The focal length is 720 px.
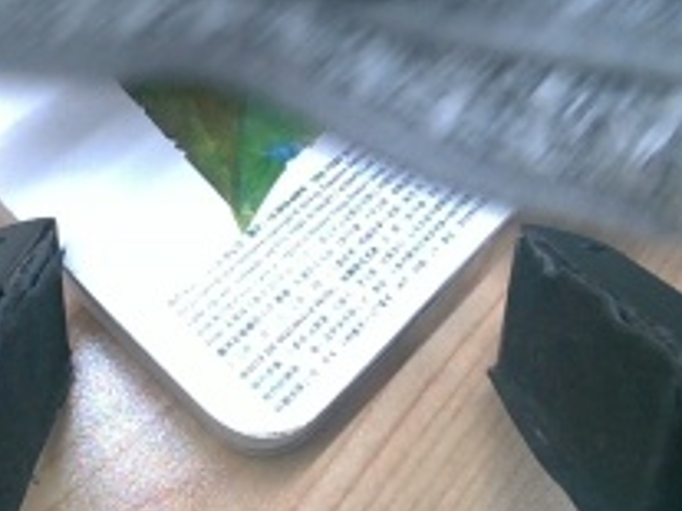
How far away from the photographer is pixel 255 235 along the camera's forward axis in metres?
0.105

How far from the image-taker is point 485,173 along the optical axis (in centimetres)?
11.7

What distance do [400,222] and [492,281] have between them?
0.022 metres

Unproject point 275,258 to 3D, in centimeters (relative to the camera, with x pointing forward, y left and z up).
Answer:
(10.4, 1.0, -0.1)

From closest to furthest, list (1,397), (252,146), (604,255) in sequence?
(1,397) < (604,255) < (252,146)

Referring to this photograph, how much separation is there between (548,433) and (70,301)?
0.227ft

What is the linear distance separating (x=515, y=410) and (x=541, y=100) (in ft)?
0.152

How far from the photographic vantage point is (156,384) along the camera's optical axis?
0.102 metres

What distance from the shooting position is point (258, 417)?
93mm

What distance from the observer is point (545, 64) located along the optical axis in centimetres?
11.2

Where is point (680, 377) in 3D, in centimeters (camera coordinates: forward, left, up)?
(7.0, -3.1, -1.1)

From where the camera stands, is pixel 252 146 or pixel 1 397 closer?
pixel 1 397

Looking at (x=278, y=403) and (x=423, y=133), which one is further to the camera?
(x=423, y=133)

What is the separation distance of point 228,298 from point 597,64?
6.4cm

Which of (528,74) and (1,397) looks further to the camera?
(528,74)

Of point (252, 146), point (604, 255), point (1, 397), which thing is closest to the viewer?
point (1, 397)

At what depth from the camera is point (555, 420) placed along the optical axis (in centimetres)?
9.0

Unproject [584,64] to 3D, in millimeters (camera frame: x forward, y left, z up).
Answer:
(112, -35, 28)

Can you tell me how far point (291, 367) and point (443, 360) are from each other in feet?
0.094

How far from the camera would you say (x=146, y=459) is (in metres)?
0.096

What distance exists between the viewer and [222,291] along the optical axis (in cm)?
10.0

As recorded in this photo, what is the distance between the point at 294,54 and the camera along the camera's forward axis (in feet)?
0.361
